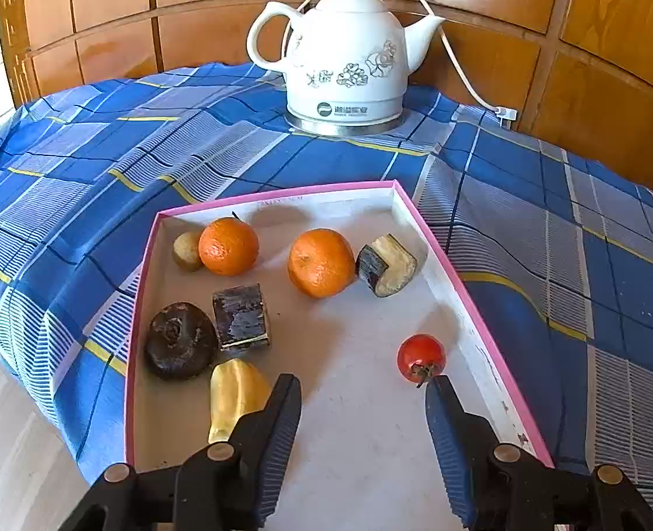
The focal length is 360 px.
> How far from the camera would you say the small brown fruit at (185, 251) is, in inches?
Estimated at 9.0 inches.
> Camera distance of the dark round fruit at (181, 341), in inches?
Close to 7.0 inches.
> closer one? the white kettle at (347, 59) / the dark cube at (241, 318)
The dark cube, I think.
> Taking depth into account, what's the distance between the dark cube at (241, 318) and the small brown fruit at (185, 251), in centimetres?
~8.2 centimetres
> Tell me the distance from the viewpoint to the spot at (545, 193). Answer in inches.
I'd say 13.3 inches.
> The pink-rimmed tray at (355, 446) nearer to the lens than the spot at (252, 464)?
No.
